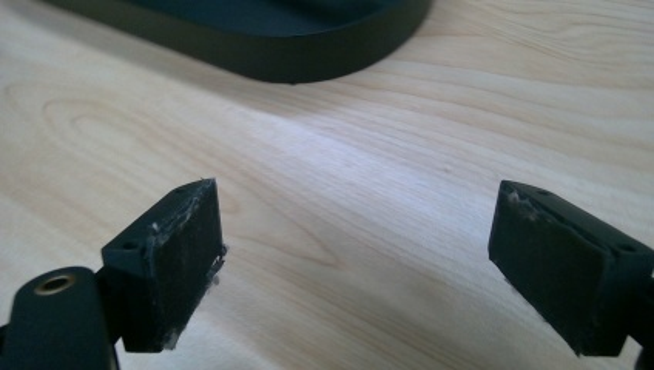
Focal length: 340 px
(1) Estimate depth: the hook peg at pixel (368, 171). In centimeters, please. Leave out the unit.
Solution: Not visible
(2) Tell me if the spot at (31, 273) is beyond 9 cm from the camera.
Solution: Yes
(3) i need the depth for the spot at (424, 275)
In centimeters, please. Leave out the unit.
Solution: 12.6
